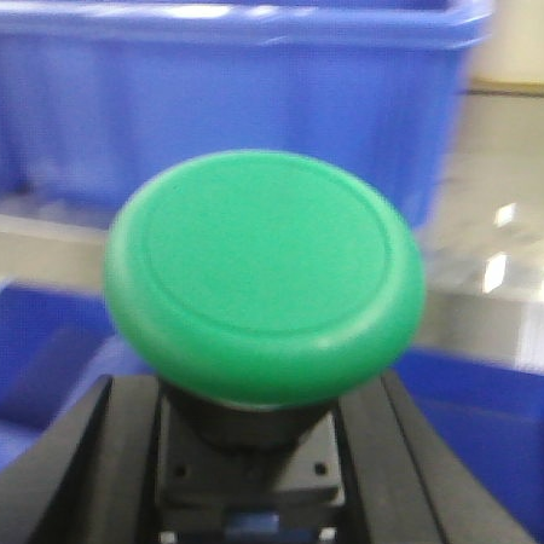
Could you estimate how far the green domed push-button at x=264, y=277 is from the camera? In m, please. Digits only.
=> 0.076
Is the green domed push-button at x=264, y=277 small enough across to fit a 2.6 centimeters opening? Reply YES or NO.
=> NO.
